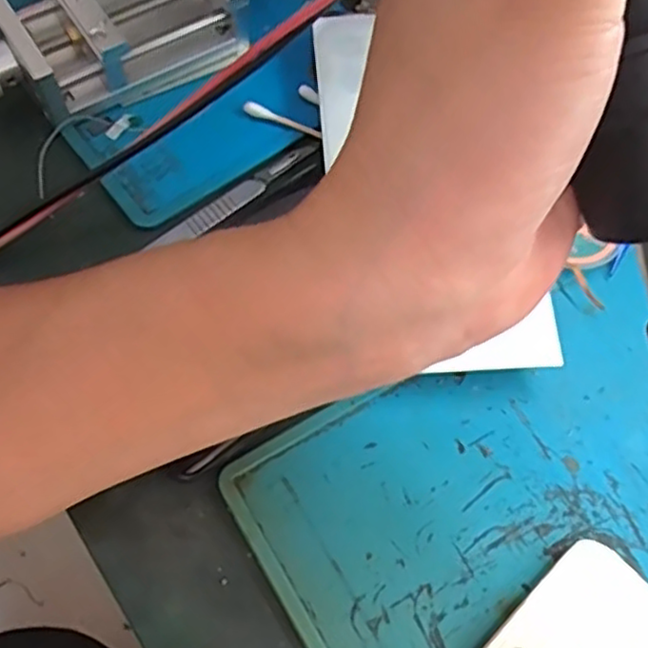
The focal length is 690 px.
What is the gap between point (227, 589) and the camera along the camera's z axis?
0.231 metres

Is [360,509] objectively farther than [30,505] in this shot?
Yes

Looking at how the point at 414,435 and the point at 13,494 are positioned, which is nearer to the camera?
the point at 13,494

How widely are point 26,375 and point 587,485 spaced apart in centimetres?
19.5

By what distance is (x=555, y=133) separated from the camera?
0.131 meters

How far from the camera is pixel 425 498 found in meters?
0.247

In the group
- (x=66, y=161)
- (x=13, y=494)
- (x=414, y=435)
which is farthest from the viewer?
(x=66, y=161)

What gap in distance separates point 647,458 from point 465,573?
0.272 feet

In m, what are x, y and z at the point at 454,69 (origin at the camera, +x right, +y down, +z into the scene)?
(0.024, -0.046, 0.129)

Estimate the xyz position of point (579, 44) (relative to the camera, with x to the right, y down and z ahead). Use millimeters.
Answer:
(45, -50, 126)

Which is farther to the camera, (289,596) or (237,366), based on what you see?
(289,596)

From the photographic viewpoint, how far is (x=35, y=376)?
0.579ft

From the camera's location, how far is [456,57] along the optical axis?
0.423 ft

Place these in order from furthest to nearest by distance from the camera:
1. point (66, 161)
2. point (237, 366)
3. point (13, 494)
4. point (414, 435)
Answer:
point (66, 161)
point (414, 435)
point (13, 494)
point (237, 366)

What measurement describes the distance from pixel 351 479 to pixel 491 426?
0.057m

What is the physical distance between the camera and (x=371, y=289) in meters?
0.145

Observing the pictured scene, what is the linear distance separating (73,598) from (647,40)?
972mm

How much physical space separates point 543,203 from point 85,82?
0.706 feet

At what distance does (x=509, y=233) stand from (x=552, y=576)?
0.471 feet

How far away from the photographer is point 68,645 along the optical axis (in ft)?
1.860

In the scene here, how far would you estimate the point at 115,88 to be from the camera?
0.290 metres

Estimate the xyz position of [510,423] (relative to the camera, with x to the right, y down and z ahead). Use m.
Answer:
(0.070, 0.038, 0.261)

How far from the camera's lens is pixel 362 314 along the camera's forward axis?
0.484 ft
